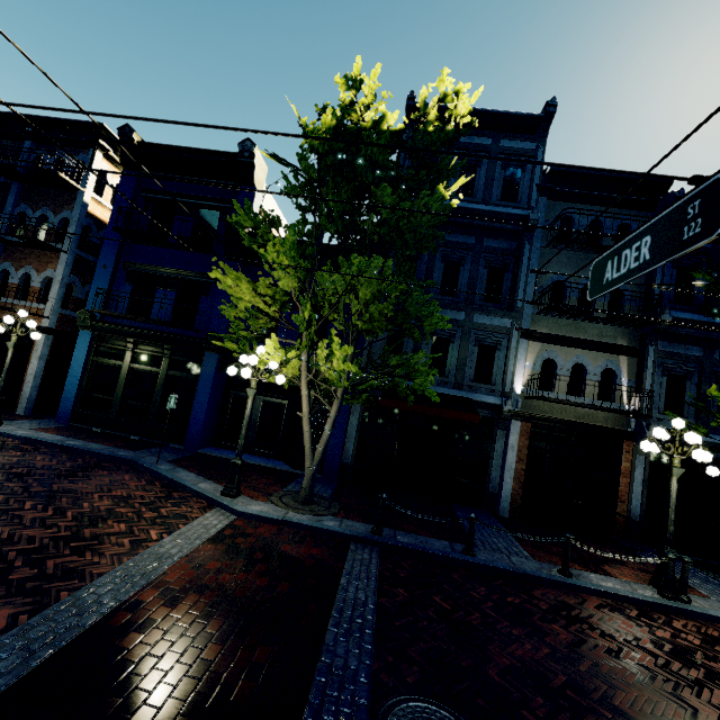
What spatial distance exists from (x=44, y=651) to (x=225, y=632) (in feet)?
5.60

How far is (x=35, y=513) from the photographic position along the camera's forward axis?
6320 mm

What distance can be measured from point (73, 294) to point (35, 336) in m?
4.56

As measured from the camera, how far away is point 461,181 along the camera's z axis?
28.4 ft

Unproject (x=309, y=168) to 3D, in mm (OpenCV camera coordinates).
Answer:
(-1038, -3975, 7461)

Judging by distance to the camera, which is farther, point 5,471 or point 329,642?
point 5,471

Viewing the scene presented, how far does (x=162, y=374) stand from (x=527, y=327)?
43.2 ft

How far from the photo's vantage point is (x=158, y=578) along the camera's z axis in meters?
5.06

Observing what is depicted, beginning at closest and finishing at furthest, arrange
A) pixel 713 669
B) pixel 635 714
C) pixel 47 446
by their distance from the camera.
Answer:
pixel 635 714 → pixel 713 669 → pixel 47 446

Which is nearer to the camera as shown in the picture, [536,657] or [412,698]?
[412,698]

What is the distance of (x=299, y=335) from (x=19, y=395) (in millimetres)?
11131

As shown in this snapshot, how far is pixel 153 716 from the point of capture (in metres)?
3.09

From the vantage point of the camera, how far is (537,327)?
12680 millimetres

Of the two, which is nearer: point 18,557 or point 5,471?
point 18,557

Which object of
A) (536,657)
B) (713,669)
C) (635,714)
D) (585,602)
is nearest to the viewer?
(635,714)

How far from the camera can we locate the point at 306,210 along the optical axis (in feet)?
35.0

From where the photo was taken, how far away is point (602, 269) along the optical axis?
3.96m

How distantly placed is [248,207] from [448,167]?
5.26m

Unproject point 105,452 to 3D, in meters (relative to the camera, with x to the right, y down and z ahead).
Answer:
(-7.34, 2.67, 10.37)

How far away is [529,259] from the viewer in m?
12.8

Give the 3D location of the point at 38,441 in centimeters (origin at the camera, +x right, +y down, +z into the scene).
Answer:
(-937, 238, 1050)

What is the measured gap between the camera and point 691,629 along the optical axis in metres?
6.48

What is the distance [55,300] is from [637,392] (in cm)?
2130
